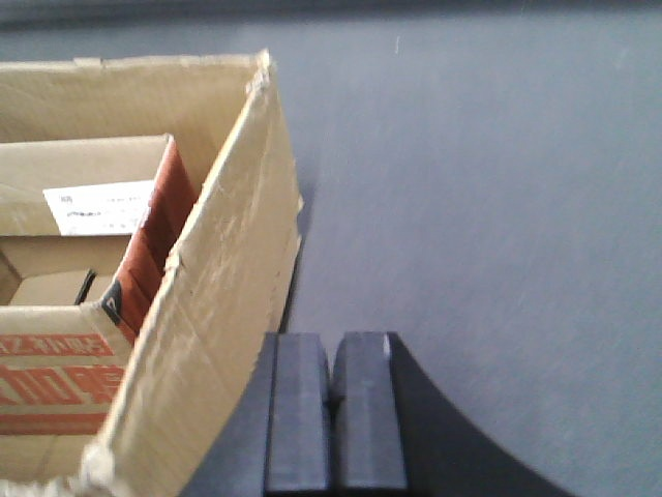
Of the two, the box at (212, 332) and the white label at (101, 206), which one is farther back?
white label

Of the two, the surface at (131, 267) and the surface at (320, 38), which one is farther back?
surface at (320, 38)

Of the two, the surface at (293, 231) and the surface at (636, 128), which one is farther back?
surface at (636, 128)

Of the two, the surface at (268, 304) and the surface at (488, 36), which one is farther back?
surface at (488, 36)

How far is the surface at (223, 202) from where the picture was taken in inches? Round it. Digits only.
11

